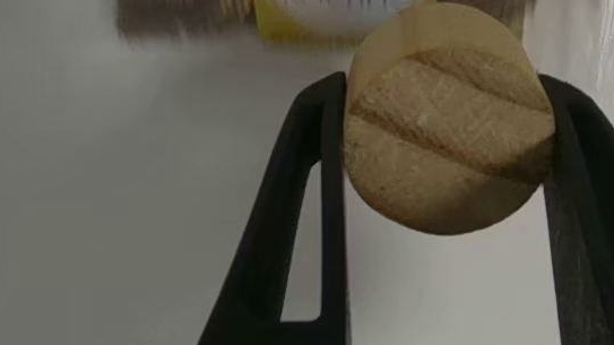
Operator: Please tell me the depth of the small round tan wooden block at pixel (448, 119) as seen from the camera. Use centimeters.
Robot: 10.8 cm.
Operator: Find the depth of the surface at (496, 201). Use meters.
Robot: 0.112 m.
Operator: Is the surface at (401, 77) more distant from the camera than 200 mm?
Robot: No.
